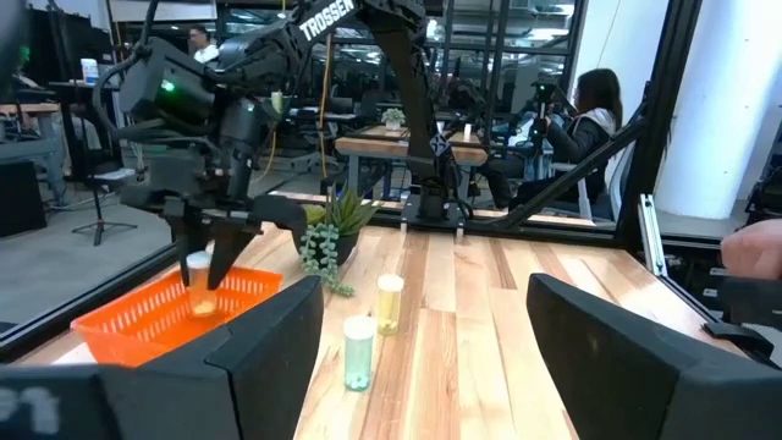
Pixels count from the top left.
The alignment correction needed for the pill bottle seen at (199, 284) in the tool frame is 218 mm to the left and 148 mm down.
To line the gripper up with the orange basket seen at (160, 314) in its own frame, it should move 250 mm to the left and 169 mm down.
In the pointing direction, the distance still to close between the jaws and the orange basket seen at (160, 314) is 249 mm.
